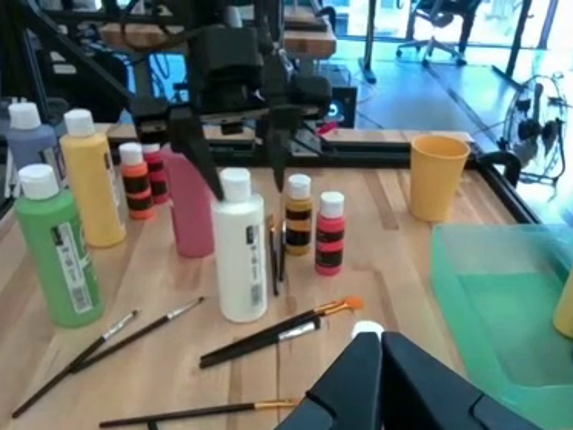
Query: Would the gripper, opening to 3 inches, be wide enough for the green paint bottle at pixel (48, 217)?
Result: Yes
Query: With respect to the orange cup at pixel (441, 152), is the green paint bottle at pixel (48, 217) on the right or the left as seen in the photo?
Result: Left
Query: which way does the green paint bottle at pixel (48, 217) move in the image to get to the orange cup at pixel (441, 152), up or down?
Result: Up
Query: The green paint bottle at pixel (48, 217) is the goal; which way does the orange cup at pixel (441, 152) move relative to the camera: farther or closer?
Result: Closer
